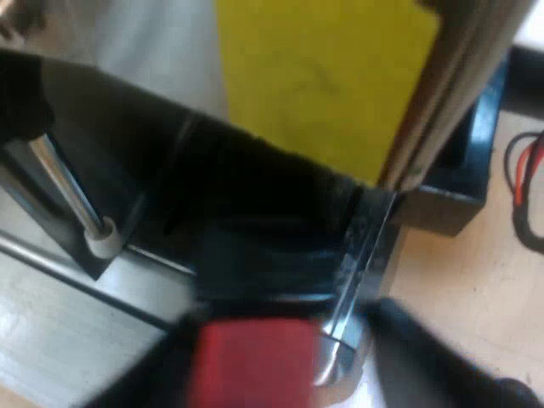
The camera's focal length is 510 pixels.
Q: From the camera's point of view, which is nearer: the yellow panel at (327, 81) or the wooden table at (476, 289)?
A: yellow panel
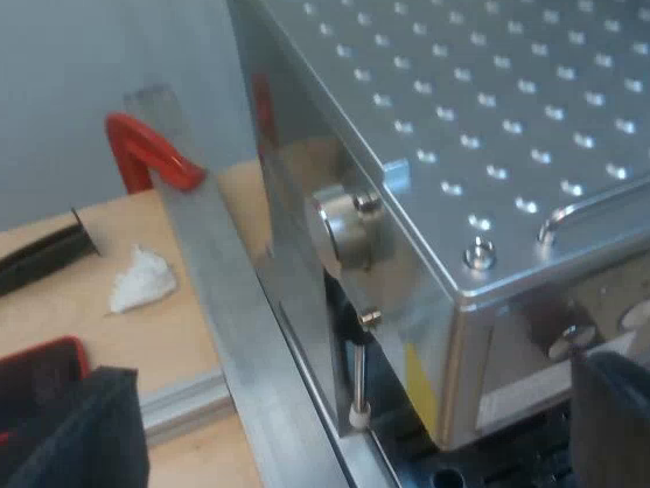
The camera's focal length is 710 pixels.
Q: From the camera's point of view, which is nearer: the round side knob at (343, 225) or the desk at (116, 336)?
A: round side knob
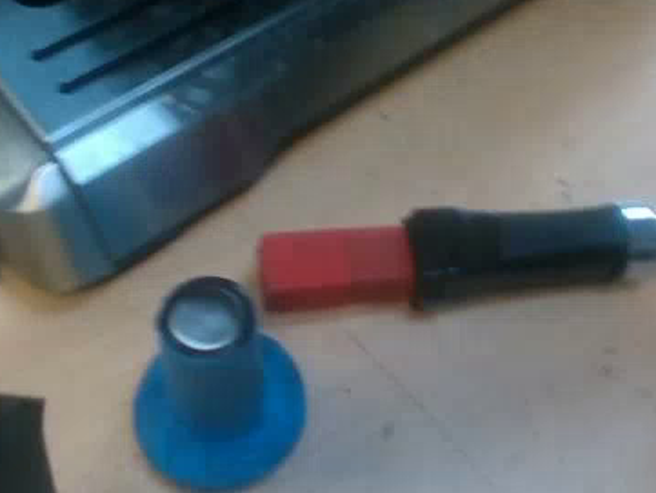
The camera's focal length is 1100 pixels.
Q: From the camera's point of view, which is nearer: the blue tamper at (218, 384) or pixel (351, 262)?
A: blue tamper at (218, 384)
